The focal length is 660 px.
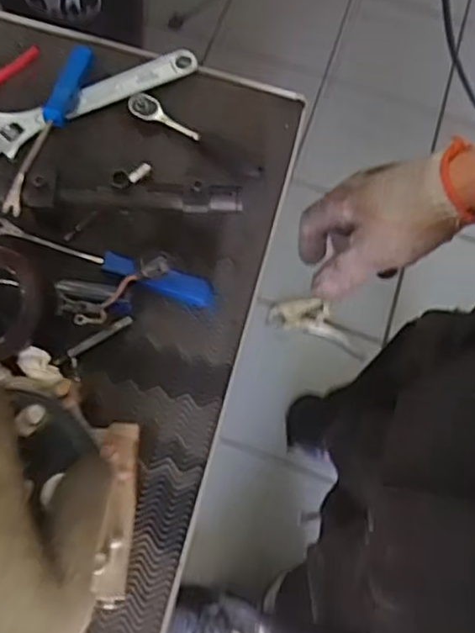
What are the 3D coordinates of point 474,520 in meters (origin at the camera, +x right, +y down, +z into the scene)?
(0.093, 0.078, 0.285)

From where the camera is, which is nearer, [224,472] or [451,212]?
[451,212]

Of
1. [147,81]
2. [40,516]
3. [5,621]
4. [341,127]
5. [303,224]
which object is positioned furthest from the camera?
[341,127]

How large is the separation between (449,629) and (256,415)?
3.893ft

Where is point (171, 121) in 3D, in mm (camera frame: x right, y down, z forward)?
(-63, -189, 619)

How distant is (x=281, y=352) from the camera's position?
1.494 m

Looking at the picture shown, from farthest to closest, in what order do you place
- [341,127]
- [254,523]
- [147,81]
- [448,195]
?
1. [341,127]
2. [254,523]
3. [147,81]
4. [448,195]

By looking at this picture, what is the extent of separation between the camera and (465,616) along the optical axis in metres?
0.266

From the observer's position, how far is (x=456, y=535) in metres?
0.288

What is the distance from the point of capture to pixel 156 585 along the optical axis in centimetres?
54.1

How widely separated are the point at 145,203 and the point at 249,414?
0.940m

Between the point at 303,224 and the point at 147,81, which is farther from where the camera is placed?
the point at 147,81

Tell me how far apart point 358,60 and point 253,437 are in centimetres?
95.7

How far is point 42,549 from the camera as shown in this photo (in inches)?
12.09

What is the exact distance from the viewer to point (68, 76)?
0.603m

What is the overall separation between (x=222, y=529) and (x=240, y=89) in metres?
0.938

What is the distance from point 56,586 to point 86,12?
124.0 centimetres

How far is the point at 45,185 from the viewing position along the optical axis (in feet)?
1.775

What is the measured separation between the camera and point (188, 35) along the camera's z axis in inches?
62.43

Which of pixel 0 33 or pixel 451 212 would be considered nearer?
pixel 451 212

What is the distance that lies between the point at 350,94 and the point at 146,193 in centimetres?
122.8

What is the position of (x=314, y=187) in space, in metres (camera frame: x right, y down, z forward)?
(0.187, -0.320, 1.606)

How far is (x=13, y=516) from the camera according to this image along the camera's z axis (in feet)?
0.974
